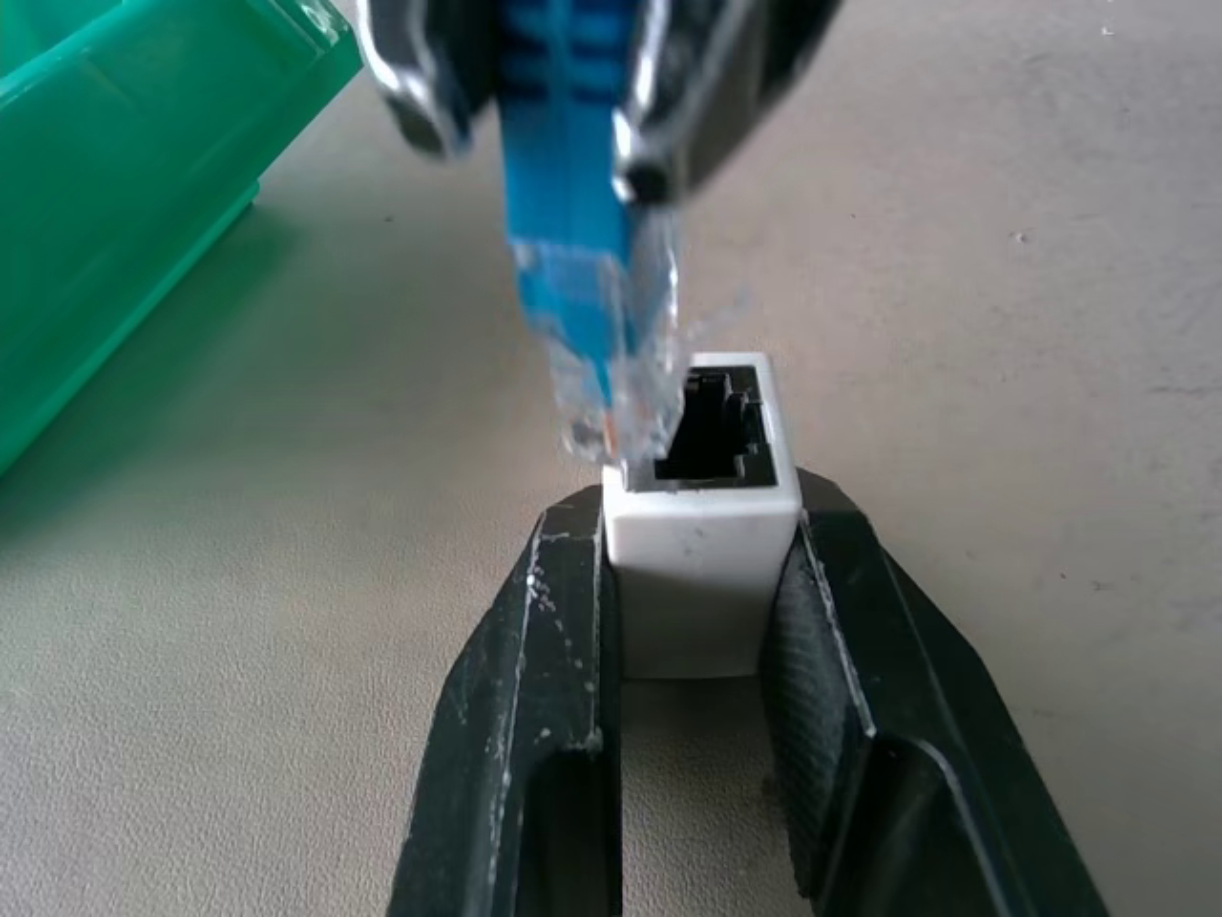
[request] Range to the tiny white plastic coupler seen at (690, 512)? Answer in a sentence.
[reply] The range from the camera to the tiny white plastic coupler seen at (690, 512) is 2.8 inches.
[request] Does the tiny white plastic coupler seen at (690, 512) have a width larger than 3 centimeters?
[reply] No
